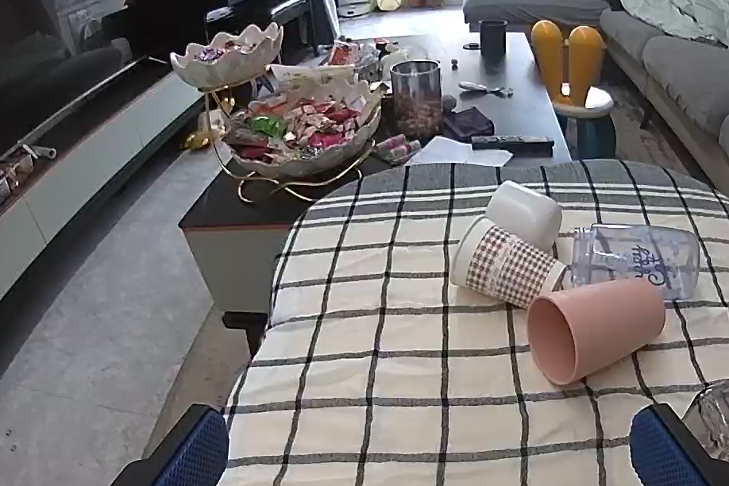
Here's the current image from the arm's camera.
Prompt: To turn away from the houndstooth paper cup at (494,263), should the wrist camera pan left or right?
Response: Left.

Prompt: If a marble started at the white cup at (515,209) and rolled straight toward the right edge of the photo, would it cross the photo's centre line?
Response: No.

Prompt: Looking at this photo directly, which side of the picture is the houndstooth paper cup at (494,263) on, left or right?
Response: Right.

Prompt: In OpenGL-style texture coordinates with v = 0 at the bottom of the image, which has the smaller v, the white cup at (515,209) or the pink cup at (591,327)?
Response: The pink cup.

